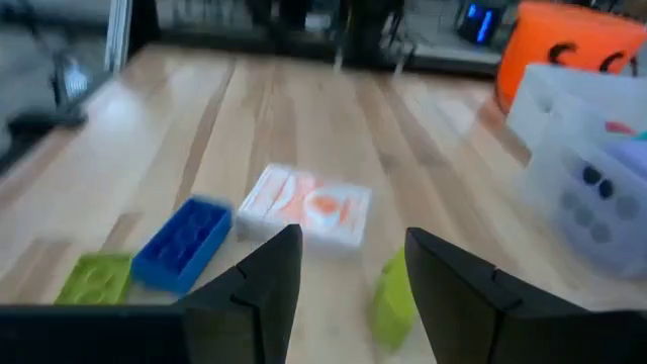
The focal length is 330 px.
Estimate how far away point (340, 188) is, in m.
0.274
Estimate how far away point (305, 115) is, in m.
0.411
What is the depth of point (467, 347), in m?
0.069
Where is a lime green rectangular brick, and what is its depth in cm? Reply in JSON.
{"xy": [97, 283], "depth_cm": 18.8}
